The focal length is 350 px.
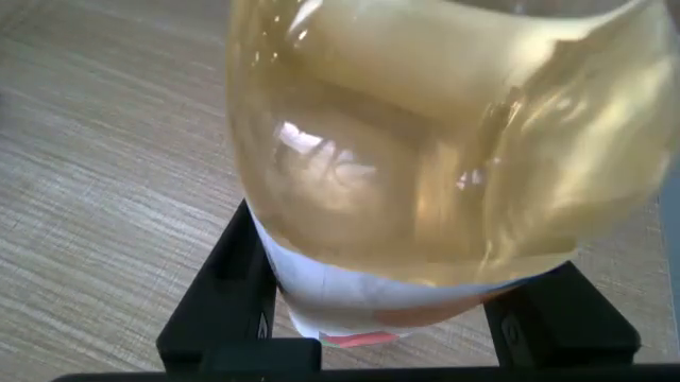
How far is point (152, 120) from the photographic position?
21.9cm

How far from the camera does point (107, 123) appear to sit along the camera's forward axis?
0.708ft

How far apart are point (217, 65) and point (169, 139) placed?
68 millimetres

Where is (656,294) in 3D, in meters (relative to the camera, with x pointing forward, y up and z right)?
(0.175, -0.053, 0.162)

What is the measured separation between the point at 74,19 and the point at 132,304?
230 mm

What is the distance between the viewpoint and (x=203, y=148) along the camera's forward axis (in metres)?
0.210

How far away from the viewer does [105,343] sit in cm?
15.5

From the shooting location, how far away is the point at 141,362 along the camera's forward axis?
15.0 centimetres

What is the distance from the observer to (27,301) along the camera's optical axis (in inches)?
6.47

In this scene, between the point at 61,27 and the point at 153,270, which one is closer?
the point at 153,270

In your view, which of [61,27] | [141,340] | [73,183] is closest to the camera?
[141,340]

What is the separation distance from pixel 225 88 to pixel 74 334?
0.159 meters

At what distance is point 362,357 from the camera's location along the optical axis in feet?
0.518

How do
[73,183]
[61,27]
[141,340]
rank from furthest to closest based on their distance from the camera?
[61,27] > [73,183] > [141,340]

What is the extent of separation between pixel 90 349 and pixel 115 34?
0.723 ft

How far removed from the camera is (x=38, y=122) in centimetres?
21.2

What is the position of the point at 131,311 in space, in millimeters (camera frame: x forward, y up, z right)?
(163, -57, -97)

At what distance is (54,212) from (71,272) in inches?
1.53

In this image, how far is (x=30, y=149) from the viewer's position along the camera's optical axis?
20.4 centimetres

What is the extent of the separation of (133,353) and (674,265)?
0.896 ft

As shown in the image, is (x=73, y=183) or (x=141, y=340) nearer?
(x=141, y=340)

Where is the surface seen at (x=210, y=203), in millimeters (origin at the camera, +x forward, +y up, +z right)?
(193, -7, -70)

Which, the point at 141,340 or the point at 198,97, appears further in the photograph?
the point at 198,97
